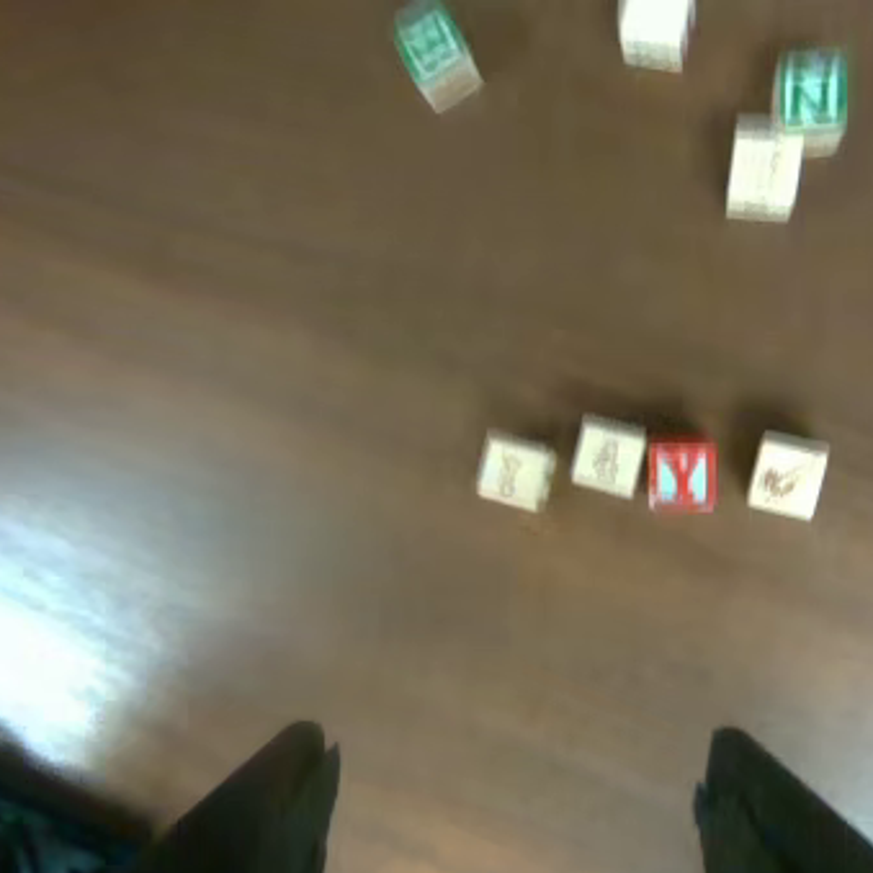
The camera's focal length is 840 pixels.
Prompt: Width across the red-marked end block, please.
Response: ~31 millimetres.

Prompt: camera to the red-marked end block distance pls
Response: ~386 millimetres.

